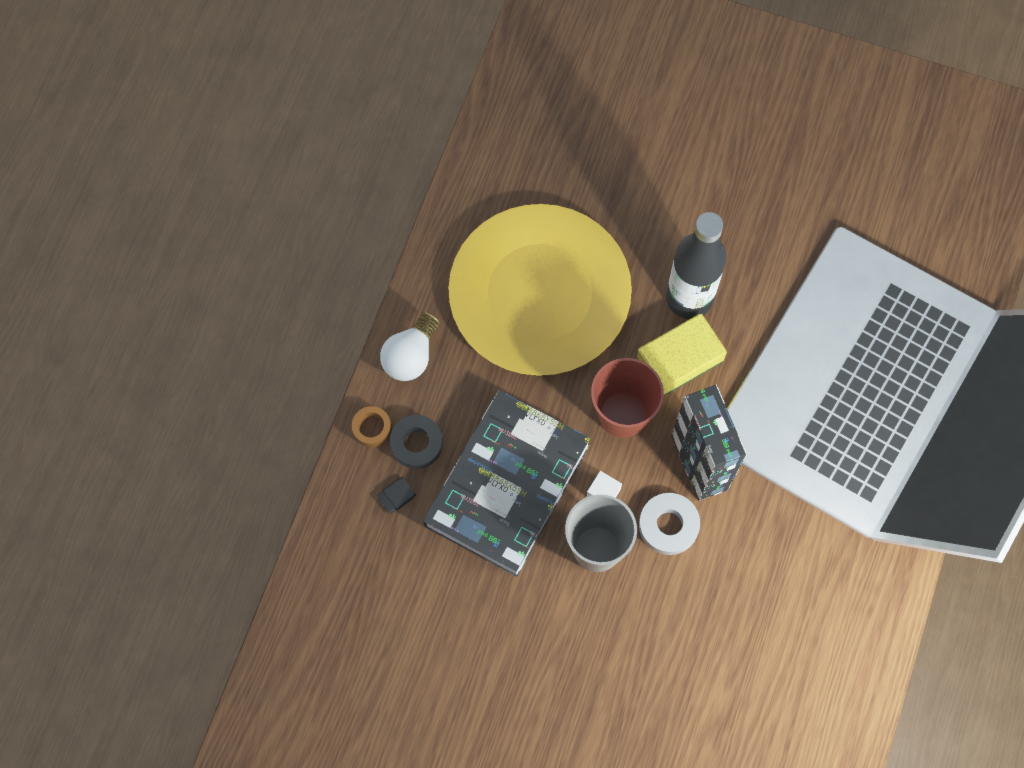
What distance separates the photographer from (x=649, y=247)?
6.348 feet

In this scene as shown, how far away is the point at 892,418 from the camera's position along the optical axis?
6.069ft

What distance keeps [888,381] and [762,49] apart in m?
0.486

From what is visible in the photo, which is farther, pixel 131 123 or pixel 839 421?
pixel 131 123

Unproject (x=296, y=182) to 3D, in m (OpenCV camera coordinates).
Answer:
(-0.379, -0.354, 2.661)

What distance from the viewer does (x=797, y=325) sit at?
6.195ft

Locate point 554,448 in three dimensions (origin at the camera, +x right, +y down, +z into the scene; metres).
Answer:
(0.051, 0.078, 1.822)

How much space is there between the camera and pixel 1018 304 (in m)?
2.574

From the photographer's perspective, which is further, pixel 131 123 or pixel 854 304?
pixel 131 123

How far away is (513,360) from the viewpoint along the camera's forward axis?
187.7 centimetres

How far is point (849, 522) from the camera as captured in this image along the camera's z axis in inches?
71.40

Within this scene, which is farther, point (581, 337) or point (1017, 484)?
point (581, 337)

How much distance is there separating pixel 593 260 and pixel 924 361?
0.429m

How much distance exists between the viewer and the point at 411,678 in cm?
177.9

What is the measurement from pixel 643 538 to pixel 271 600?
0.451 m

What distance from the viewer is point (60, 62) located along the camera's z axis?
2.738 meters

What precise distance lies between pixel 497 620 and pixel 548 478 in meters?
0.179

